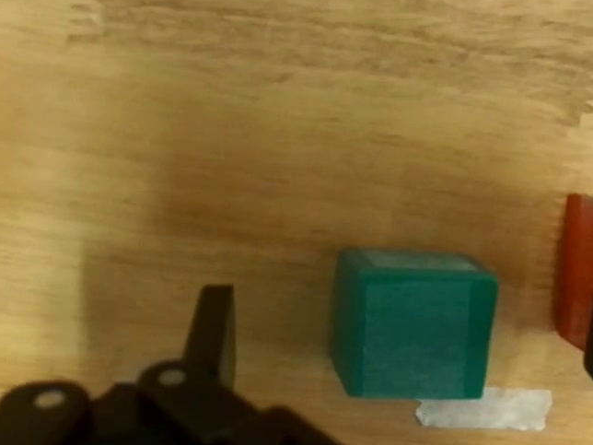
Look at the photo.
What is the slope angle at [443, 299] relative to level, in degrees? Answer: 2 deg.
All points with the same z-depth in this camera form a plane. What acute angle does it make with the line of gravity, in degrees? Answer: 79 deg.
